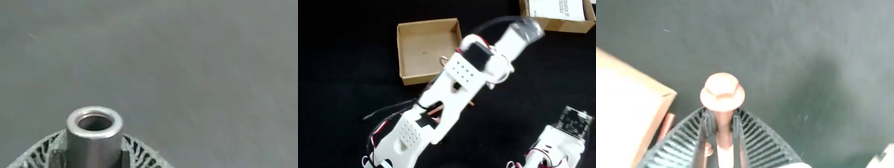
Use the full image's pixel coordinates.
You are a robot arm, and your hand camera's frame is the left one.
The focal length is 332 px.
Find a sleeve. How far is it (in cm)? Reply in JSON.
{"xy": [93, 140], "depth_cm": 11.3}
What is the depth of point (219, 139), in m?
0.257
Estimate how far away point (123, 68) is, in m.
0.263
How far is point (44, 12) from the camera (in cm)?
26.6
